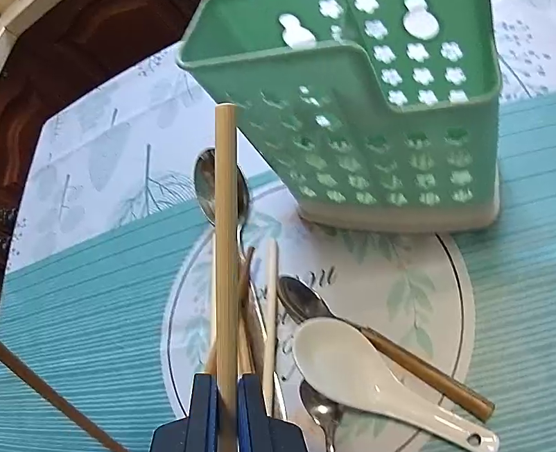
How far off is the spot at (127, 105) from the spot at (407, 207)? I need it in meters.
0.360 meters
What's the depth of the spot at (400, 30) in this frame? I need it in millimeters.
Depth: 192 millimeters.
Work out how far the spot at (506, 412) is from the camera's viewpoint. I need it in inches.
I'd estimate 7.6 inches.
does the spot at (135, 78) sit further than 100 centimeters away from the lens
no
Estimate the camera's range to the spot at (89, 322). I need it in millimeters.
343 millimeters or so.
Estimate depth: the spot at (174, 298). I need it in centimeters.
Around 31.7 centimeters.
